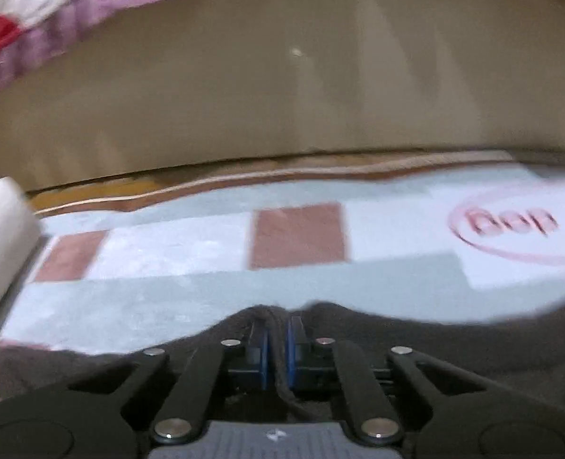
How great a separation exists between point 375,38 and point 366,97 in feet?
0.200

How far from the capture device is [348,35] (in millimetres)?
293

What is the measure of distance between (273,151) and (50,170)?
32.4 cm

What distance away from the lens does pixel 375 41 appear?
0.958 ft

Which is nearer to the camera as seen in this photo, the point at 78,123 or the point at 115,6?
the point at 115,6

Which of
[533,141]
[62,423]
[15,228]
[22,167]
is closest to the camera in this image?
[62,423]

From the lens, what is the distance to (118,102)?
359mm

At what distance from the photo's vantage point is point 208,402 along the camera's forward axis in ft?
0.230

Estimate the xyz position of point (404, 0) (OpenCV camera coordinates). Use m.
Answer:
(0.113, -0.212, 0.261)

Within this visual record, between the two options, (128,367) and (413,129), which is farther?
(413,129)

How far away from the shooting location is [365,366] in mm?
89

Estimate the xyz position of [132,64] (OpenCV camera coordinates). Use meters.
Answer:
(-0.161, -0.181, 0.329)

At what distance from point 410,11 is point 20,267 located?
1.385 feet

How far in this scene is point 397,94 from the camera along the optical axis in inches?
12.59

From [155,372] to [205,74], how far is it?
322 mm

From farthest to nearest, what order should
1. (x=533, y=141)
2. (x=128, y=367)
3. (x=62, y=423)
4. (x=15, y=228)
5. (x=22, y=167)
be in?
(x=22, y=167)
(x=533, y=141)
(x=15, y=228)
(x=128, y=367)
(x=62, y=423)

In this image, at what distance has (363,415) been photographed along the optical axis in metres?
0.064

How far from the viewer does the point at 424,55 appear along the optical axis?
0.953ft

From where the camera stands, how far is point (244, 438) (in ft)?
0.189

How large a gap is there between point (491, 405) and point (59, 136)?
0.503m

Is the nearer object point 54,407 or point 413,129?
point 54,407

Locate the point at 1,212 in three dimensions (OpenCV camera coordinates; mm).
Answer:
(-243, -19, 235)

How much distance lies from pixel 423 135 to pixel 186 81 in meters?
0.253
